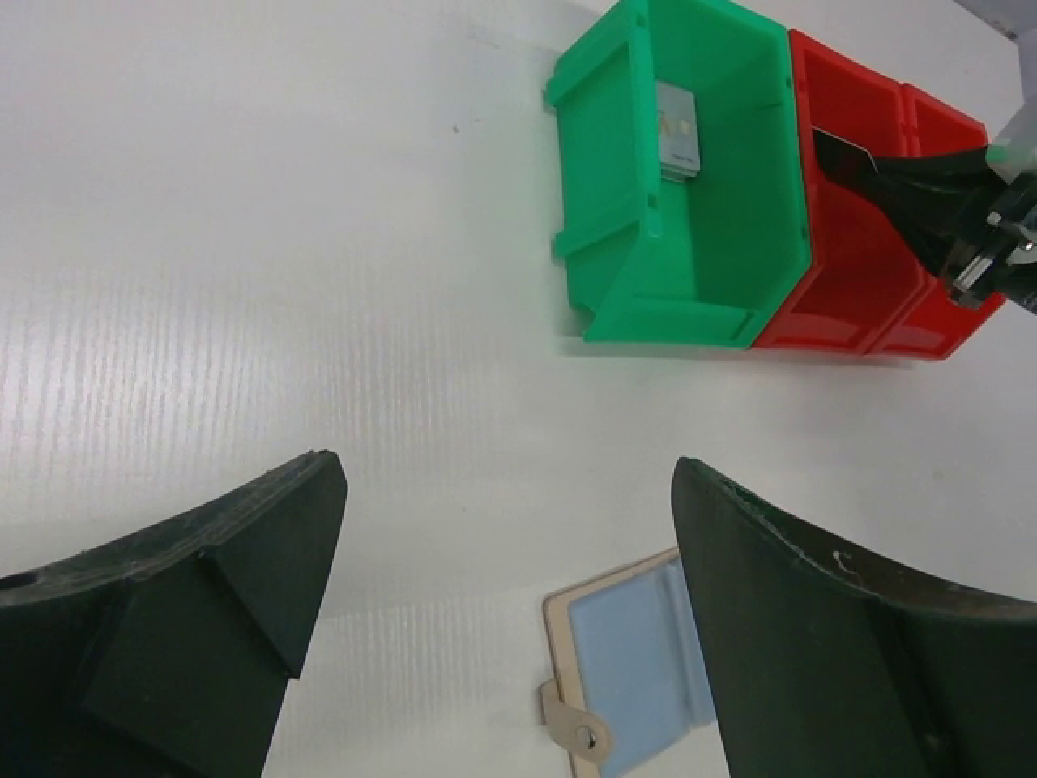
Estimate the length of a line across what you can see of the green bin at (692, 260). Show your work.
Physical size ~ 13.3 cm
Opposite edges: (562, 180), (802, 167)
Size in the image = sqrt((802 - 562)**2 + (180 - 167)**2) = 240 px
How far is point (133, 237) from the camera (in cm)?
24.7
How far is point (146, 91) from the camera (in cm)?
25.4
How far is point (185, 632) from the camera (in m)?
0.081
